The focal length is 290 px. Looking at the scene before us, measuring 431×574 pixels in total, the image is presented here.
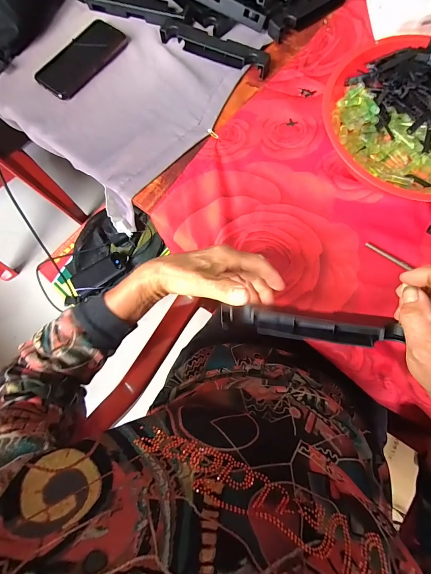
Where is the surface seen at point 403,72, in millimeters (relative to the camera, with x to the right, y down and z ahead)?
(256, -292, 397)

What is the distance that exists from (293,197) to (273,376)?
0.864 feet

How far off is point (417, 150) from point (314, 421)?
407 millimetres

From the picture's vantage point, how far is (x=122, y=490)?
0.635 feet

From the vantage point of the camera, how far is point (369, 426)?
1.347ft

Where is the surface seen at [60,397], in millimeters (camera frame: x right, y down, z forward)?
(-156, 111, 295)

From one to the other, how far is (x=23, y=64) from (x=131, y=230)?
33.8 centimetres

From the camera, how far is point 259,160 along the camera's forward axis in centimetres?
45.9

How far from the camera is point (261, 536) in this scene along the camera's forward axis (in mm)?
182

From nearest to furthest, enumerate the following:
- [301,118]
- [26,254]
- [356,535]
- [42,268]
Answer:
1. [356,535]
2. [301,118]
3. [42,268]
4. [26,254]

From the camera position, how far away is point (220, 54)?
50.4 cm

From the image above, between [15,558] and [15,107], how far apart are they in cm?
61.5

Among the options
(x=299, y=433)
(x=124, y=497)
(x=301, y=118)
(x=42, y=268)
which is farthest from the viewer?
(x=42, y=268)

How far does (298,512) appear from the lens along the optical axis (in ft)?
0.674

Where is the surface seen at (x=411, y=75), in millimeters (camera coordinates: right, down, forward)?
(265, -286, 395)

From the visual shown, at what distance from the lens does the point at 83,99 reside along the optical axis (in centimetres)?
50.1

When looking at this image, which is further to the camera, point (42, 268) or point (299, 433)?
point (42, 268)

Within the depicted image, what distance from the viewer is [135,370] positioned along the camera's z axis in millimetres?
414

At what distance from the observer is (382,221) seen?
43.0 cm

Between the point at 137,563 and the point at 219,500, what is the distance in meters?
0.063

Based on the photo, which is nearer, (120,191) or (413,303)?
(413,303)

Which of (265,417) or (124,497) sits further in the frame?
(265,417)

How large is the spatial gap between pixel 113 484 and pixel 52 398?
13.0 centimetres
